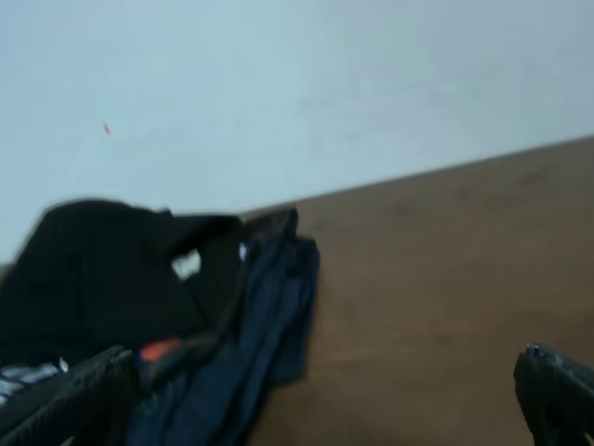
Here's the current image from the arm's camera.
The black cloth seen at (93, 295) lies roughly 0.28 metres from the fingertips.
